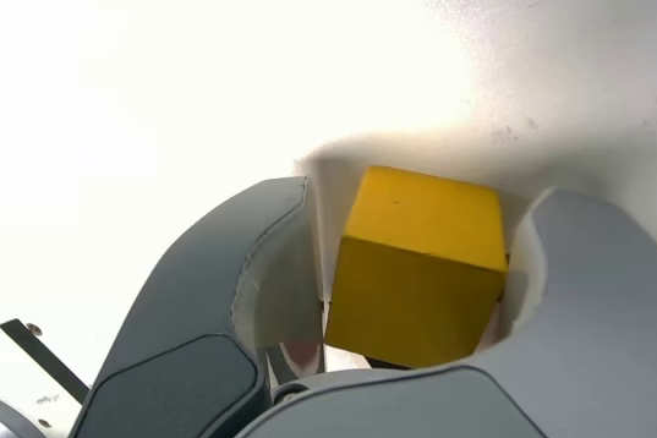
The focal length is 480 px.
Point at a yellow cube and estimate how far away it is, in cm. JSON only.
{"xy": [420, 273], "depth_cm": 11.1}
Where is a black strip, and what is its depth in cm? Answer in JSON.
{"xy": [12, 328], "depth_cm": 25.9}
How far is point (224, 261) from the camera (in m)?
0.090
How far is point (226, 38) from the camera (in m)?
0.139
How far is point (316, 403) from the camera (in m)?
0.060
